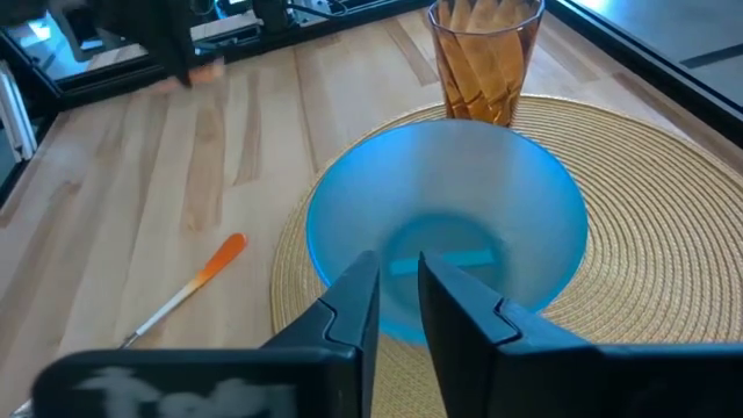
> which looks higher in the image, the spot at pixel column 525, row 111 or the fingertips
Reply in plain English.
In the image, the spot at pixel column 525, row 111 appears higher than the fingertips.
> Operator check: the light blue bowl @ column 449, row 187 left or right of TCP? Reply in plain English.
Horizontally, the light blue bowl @ column 449, row 187 is offset from the gripper to the right.
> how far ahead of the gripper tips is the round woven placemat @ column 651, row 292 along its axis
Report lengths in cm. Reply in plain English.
The remaining forward travel before the fingers are even with the round woven placemat @ column 651, row 292 is 11.7 centimetres.
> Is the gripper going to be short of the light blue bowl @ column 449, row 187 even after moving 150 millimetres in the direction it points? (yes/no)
Yes
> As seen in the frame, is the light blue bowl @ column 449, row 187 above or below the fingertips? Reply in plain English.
In the frame, the light blue bowl @ column 449, row 187 is above the fingertips.
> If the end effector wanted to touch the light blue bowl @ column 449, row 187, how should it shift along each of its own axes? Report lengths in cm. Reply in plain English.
In the end effector's own frame, reaching the light blue bowl @ column 449, row 187 takes a move of 5.4 centimetres to the right, 3.9 centimetres down and 20.4 centimetres forward.
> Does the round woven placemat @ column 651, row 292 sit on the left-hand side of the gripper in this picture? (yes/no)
No
